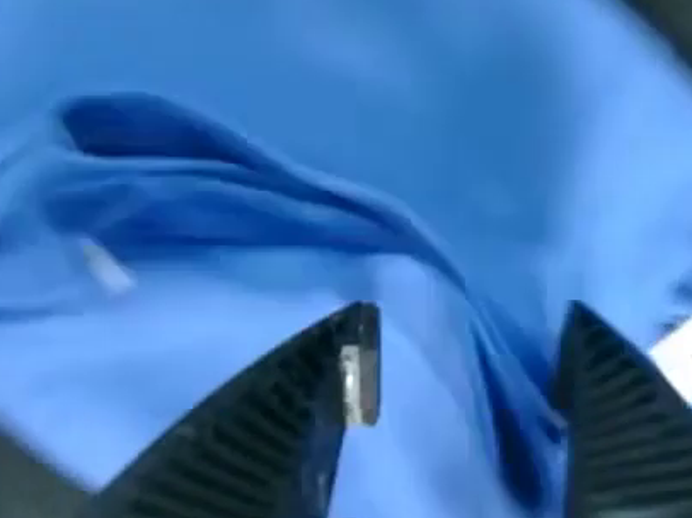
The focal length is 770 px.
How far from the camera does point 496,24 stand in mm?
133

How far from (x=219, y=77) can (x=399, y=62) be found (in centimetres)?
3.3

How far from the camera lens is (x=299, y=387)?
4.35 inches

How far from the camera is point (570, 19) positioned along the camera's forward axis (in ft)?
0.43

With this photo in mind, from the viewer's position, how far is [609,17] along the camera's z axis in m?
0.13

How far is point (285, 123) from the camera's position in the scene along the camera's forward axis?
0.472ft

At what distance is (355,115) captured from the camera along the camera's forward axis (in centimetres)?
14.2

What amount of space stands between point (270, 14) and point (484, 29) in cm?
3.9

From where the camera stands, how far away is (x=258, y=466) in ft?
0.32

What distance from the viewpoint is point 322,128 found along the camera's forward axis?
0.14 meters

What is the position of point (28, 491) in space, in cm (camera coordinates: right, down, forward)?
(-6.7, 4.9, 17.5)

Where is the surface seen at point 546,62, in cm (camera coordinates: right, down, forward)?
(3.5, -3.5, 13.2)

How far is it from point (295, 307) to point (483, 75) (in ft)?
0.19

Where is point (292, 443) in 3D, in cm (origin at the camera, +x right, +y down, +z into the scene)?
(-0.7, 2.3, 10.0)

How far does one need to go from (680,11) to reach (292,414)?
3.75 inches

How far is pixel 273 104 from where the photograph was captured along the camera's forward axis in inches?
5.64
